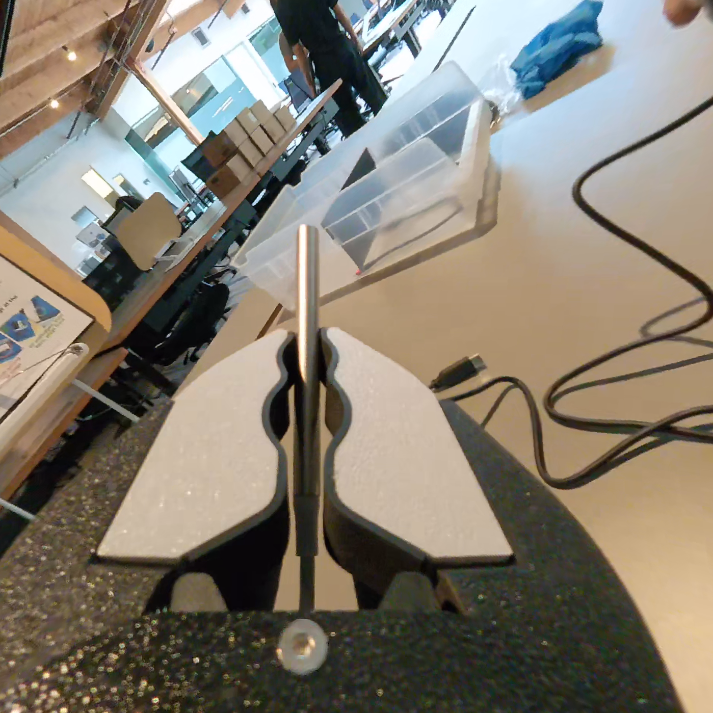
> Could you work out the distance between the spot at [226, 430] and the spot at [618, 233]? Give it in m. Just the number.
0.312
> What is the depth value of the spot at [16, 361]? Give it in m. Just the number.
0.406
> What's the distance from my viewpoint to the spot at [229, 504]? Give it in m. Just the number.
0.067
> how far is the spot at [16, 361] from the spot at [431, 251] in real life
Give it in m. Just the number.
0.464
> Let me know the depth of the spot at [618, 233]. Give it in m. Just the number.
0.302
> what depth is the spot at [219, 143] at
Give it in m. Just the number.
2.507
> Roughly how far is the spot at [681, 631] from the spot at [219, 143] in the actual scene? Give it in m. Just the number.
2.922
